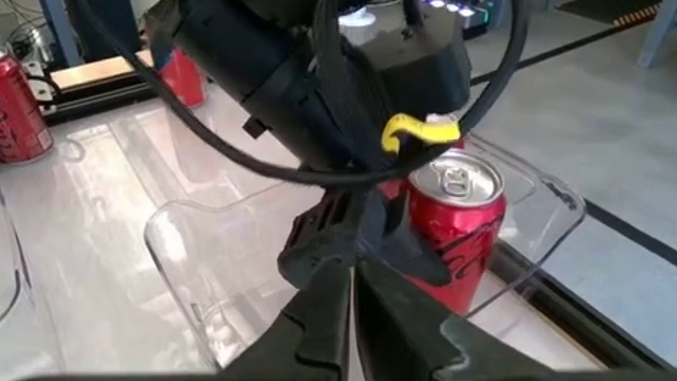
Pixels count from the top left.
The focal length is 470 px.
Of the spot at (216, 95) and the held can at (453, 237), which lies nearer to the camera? The held can at (453, 237) is closer.
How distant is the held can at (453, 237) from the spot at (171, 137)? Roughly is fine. 425 millimeters or so.
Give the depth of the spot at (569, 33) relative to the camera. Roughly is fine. 3254 millimeters, roughly.
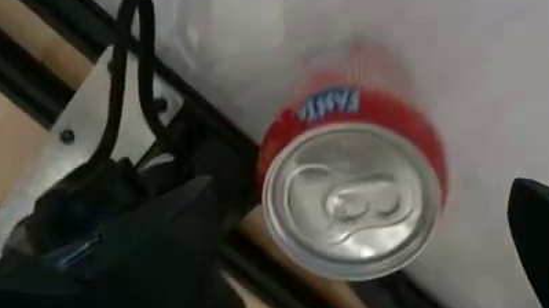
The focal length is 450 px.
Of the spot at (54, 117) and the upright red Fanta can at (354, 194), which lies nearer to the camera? The upright red Fanta can at (354, 194) is closer.
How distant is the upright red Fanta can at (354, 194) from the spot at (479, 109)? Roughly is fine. 135 millimeters or so.
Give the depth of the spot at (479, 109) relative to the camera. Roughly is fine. 238 millimeters, roughly.
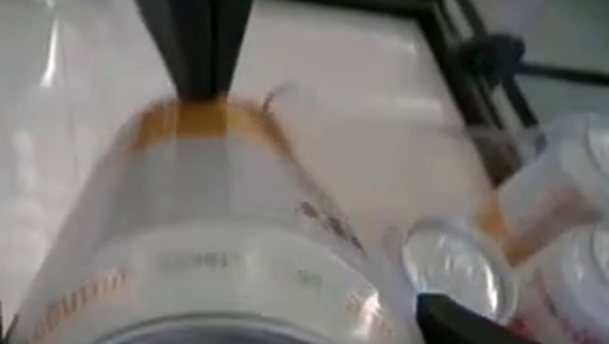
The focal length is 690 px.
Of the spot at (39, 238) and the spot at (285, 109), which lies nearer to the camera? The spot at (39, 238) is closer.
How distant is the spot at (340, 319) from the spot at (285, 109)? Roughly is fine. 438 millimeters or so.
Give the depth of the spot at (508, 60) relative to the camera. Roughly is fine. 639 millimeters, roughly.
